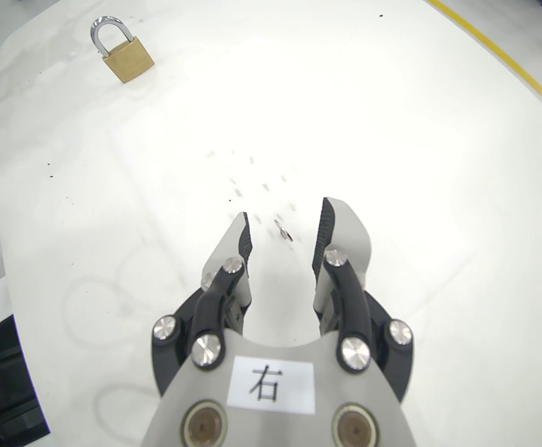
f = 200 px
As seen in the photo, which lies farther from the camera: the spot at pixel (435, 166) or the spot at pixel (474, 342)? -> the spot at pixel (435, 166)
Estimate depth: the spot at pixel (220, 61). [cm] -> 23.0 centimetres
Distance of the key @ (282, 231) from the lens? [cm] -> 16.5 centimetres
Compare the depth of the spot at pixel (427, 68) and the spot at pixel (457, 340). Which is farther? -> the spot at pixel (427, 68)
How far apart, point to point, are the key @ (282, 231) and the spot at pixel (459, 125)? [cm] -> 19.4 centimetres
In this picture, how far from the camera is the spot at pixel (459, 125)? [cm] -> 17.6 centimetres
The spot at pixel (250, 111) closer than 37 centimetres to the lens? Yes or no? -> yes
